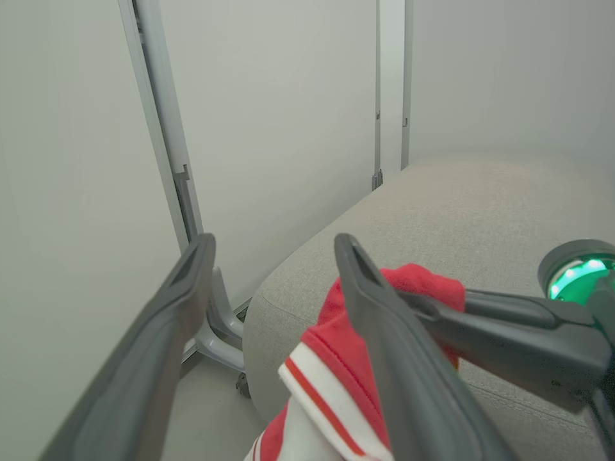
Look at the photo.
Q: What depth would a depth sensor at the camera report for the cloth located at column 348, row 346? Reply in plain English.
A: Close to 117 mm.
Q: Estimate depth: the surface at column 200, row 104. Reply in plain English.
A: It's roughly 648 mm from the lens.
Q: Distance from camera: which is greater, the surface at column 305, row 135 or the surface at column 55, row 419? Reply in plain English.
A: The surface at column 305, row 135 lies farther out.
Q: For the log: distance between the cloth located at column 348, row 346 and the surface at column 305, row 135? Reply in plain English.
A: Around 957 mm, point to point.
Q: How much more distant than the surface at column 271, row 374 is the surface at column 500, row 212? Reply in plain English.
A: 130 mm behind.
